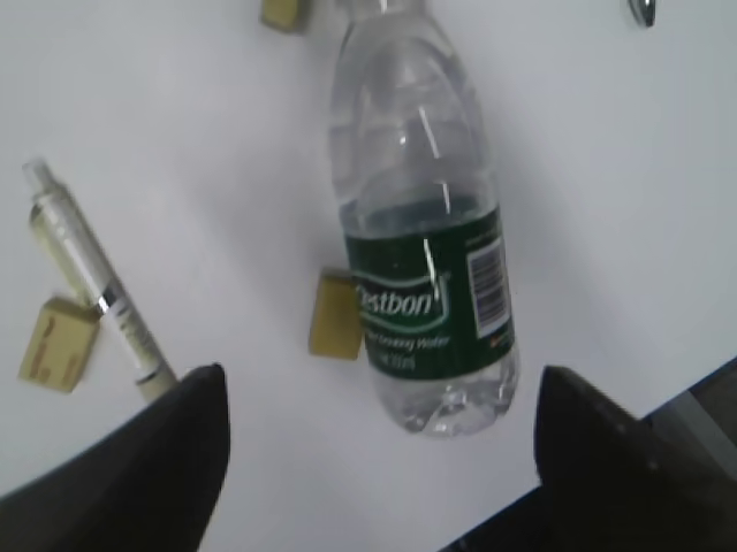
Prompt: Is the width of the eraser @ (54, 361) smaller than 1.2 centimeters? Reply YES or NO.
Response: NO.

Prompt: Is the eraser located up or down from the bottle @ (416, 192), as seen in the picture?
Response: Down.

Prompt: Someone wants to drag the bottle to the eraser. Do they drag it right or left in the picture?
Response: Left.

